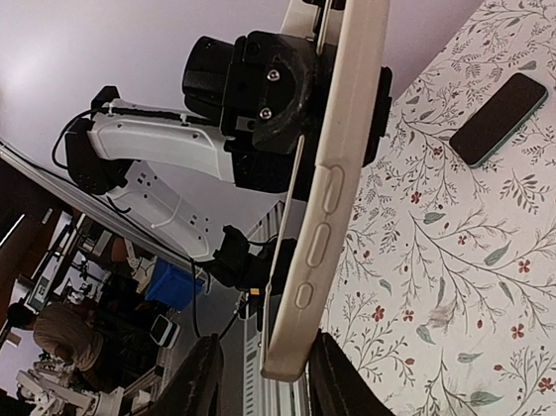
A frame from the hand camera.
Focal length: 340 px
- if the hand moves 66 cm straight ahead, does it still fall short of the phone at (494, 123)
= nope
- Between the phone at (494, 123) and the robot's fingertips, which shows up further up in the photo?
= the phone at (494, 123)
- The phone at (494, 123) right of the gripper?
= yep
